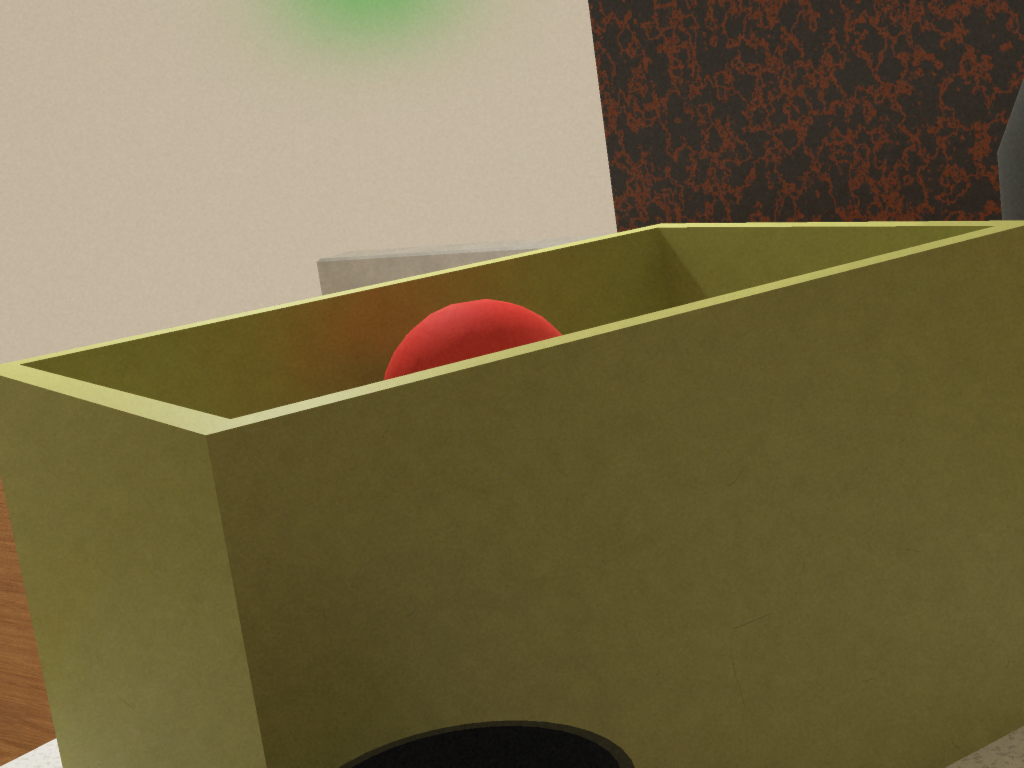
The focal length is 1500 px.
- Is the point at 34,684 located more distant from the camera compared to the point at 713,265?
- Yes
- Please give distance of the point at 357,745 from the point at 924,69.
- Approximately 4642 mm
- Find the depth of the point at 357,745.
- Approximately 369 mm
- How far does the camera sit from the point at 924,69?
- Approximately 4687 mm
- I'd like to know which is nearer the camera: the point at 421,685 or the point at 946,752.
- The point at 421,685
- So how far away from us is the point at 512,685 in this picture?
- Approximately 394 mm
